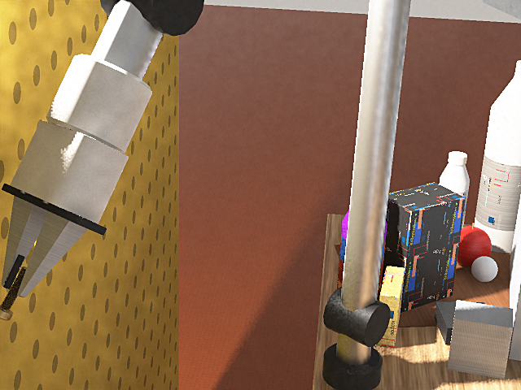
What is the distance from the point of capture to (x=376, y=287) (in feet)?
3.705

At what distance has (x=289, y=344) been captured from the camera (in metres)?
2.366

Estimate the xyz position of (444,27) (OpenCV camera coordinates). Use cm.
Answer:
(110.3, -101.0, 559.1)

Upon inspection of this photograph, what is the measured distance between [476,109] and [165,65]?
2.932m

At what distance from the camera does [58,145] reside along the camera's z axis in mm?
699

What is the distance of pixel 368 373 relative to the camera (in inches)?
45.42

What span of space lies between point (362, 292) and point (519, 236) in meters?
0.354

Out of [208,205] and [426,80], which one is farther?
[426,80]

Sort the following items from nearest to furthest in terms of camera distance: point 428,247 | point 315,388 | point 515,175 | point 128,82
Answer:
point 128,82 < point 315,388 < point 428,247 < point 515,175

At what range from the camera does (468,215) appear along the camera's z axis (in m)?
3.121

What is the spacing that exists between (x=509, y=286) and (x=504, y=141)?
0.227m

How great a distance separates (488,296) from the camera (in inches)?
55.17

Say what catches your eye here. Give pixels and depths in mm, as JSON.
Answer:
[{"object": "ball", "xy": [484, 269], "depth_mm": 1418}]

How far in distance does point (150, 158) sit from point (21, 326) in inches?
22.32

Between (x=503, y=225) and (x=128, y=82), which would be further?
(x=503, y=225)

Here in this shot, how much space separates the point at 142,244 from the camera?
139.2cm

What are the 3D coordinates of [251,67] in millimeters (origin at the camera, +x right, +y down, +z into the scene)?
(-47, -636, 4646)

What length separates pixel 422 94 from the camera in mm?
4341
